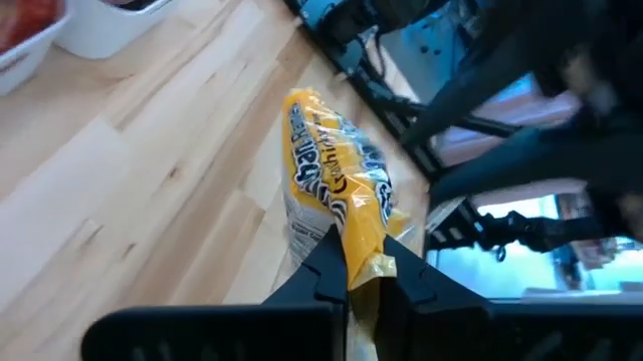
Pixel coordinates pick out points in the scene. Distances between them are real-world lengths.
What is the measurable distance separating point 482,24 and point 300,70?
0.351m

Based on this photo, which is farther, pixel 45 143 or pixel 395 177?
pixel 395 177

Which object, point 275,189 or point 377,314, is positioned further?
point 275,189

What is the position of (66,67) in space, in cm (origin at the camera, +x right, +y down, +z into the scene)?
(-20.2, -9.1, 25.2)

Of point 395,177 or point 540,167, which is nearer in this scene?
point 540,167

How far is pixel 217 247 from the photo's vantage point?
309 millimetres

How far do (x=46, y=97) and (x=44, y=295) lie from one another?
0.141m

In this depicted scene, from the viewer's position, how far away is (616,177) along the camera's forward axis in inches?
4.93

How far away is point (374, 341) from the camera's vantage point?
83 millimetres

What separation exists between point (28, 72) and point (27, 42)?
0.228 ft

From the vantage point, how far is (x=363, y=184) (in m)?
0.098

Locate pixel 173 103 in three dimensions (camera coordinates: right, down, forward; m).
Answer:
(-0.146, -0.077, 0.312)

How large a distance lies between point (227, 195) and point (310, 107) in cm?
22.9

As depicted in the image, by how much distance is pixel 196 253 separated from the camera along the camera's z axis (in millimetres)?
293

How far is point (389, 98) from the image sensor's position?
57.6 centimetres

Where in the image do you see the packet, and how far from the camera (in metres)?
(337, 191), 0.098 metres

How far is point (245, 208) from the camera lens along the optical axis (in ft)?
1.129

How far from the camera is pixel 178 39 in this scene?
0.333 m
